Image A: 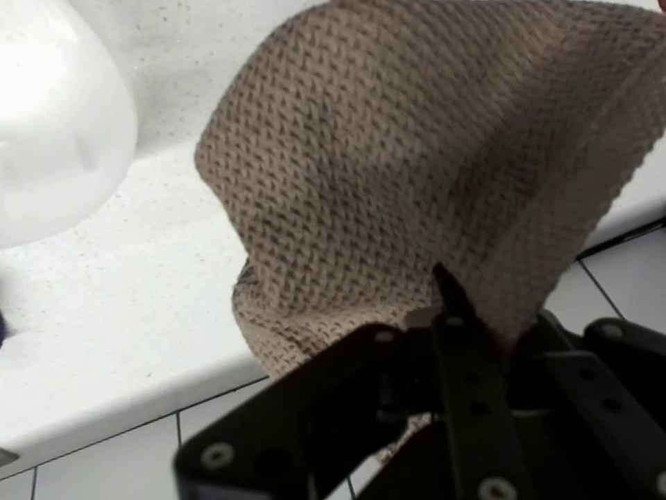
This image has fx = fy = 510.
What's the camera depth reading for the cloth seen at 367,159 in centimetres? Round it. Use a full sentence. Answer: The cloth seen at 367,159 is at a depth of 16 cm.
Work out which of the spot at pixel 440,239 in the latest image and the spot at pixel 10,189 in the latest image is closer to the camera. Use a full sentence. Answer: Of the spot at pixel 440,239 in the latest image and the spot at pixel 10,189 in the latest image, the shallower in depth is the spot at pixel 440,239 in the latest image.
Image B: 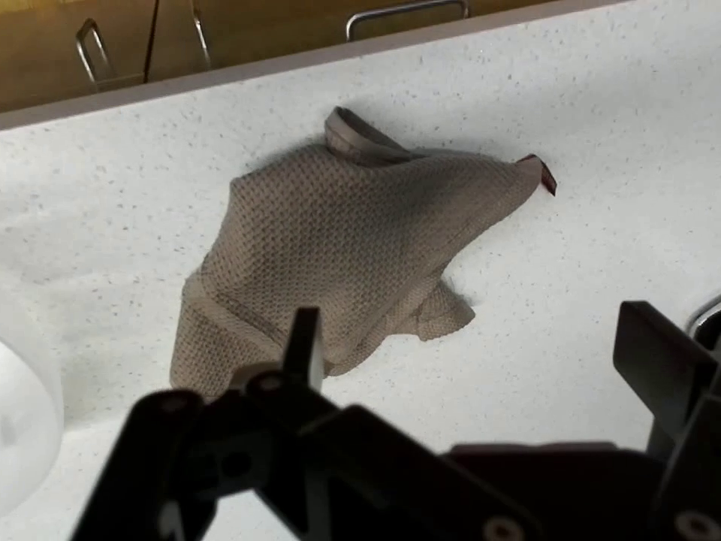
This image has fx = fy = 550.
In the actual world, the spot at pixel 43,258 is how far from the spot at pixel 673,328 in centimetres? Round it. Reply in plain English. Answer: Straight-line distance, the spot at pixel 43,258 to the spot at pixel 673,328: 33 cm.
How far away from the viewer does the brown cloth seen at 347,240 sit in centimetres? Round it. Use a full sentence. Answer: The range from the camera to the brown cloth seen at 347,240 is 33 cm.
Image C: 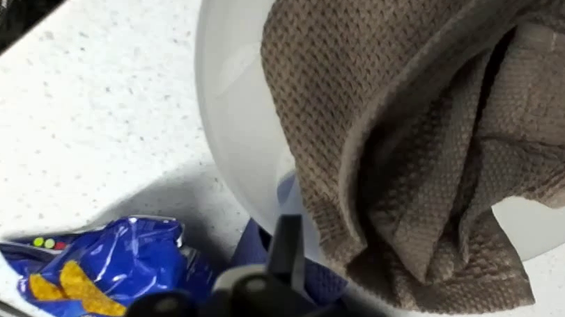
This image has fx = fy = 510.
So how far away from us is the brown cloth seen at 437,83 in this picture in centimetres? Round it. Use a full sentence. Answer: Seen from the camera, the brown cloth seen at 437,83 lies at a depth of 20 cm.
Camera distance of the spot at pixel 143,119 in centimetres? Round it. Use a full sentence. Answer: The distance between the lens and the spot at pixel 143,119 is 27 cm.
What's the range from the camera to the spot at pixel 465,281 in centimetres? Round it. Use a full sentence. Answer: The spot at pixel 465,281 sits 21 cm from the camera.
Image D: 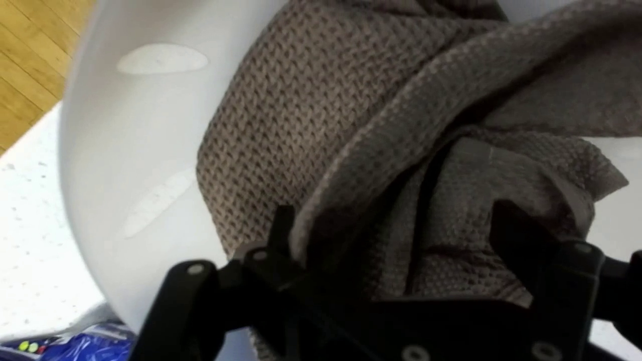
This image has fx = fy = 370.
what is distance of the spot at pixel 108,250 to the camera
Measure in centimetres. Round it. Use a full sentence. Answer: The spot at pixel 108,250 lies at roughly 11 cm from the camera.
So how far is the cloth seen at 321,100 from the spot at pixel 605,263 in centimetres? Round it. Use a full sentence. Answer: Going straight from the cloth seen at 321,100 to the spot at pixel 605,263 covers 11 cm.
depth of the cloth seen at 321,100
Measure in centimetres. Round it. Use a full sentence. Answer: Seen from the camera, the cloth seen at 321,100 lies at a depth of 14 cm.
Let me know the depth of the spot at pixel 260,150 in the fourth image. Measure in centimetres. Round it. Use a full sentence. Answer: In camera coordinates, the spot at pixel 260,150 in the fourth image has a depth of 15 cm.
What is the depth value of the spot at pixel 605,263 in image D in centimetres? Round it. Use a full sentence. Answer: The image puts the spot at pixel 605,263 in image D at a depth of 12 cm.
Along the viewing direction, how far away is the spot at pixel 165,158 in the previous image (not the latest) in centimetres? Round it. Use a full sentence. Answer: The camera is separated from the spot at pixel 165,158 in the previous image (not the latest) by 28 cm.
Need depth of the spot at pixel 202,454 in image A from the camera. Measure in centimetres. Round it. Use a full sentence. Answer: The spot at pixel 202,454 in image A has a depth from the camera of 9 cm.
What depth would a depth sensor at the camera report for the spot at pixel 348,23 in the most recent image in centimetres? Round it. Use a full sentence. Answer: Looking through the camera, the spot at pixel 348,23 in the most recent image is about 14 cm away.
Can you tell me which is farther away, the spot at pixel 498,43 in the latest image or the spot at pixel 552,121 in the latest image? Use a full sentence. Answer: Of the pair the spot at pixel 498,43 in the latest image and the spot at pixel 552,121 in the latest image, the one farther out is the spot at pixel 552,121 in the latest image.
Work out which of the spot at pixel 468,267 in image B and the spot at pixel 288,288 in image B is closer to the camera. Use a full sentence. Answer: Of the spot at pixel 468,267 in image B and the spot at pixel 288,288 in image B, the shallower in depth is the spot at pixel 288,288 in image B.
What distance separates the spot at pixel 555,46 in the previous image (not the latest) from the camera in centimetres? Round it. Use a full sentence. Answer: From the lens, the spot at pixel 555,46 in the previous image (not the latest) is about 21 cm away.
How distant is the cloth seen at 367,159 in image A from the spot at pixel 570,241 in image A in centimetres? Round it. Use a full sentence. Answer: The straight-line distance between the spot at pixel 570,241 in image A and the cloth seen at 367,159 in image A is 7 cm.
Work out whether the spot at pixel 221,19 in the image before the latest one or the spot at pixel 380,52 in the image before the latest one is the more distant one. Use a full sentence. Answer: Checking the spot at pixel 221,19 in the image before the latest one against the spot at pixel 380,52 in the image before the latest one, the farther from the camera turns out to be the spot at pixel 380,52 in the image before the latest one.
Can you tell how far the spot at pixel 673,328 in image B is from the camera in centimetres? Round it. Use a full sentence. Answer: The spot at pixel 673,328 in image B lies at roughly 14 cm from the camera.
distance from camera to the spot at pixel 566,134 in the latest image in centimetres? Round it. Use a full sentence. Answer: The estimated depth of the spot at pixel 566,134 in the latest image from the camera is 15 cm.
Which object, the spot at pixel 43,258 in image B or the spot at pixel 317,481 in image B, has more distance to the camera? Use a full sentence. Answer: Comparing the spot at pixel 317,481 in image B and the spot at pixel 43,258 in image B, the more distant object is the spot at pixel 43,258 in image B.
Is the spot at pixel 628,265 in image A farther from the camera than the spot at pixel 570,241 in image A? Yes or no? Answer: yes
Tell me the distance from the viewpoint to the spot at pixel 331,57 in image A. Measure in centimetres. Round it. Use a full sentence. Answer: In camera coordinates, the spot at pixel 331,57 in image A has a depth of 16 cm.
